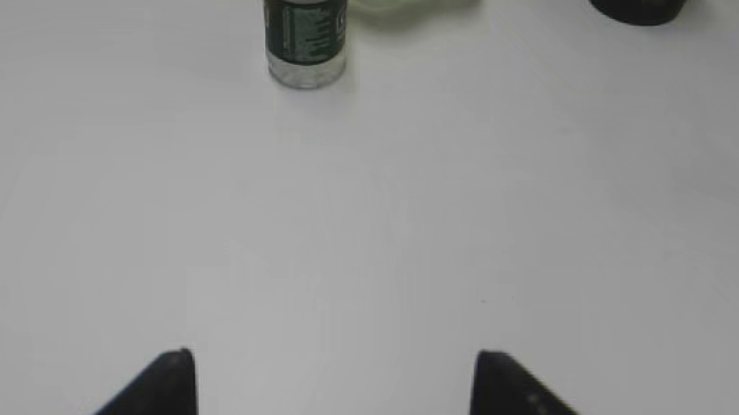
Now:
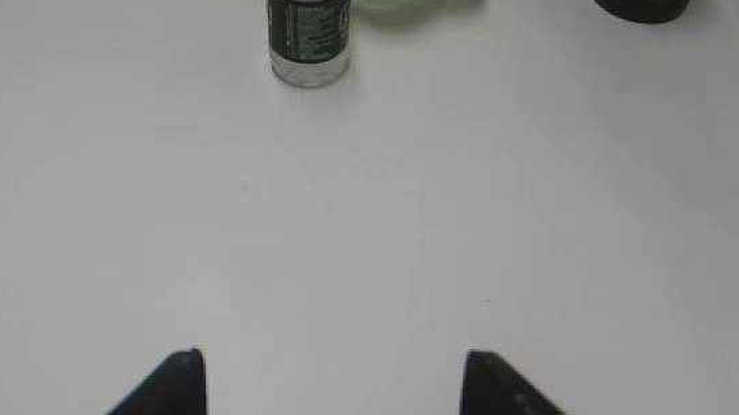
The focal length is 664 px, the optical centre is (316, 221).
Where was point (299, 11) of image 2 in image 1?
[296, 13]
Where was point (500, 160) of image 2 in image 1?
[495, 161]
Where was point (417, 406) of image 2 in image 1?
[412, 406]
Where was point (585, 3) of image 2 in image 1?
[581, 5]
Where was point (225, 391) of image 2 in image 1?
[221, 391]
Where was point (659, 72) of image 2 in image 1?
[655, 74]
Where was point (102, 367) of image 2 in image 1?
[98, 367]
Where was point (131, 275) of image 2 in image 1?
[128, 275]
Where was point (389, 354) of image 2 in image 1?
[384, 355]
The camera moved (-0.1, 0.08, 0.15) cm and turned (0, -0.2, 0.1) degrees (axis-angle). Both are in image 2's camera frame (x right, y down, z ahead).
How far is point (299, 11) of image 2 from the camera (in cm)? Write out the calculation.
In image 1: (296, 13)
Lens distortion: small
Without the rotation = (296, 13) rotated by (0, 0.2, -0.1) degrees = (298, 13)
Shift in y = 13 - 11 = 2 px, too small to triangulate
Estimated depth ~ 43.5 cm
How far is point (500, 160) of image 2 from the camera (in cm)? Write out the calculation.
In image 1: (495, 161)
Lens distortion: small
Without the rotation = (495, 161) rotated by (0, 0.2, -0.1) degrees = (497, 161)
Shift in x = 497 - 500 = -3 px, too small to triangulate
Estimated depth ~ 45.2 cm
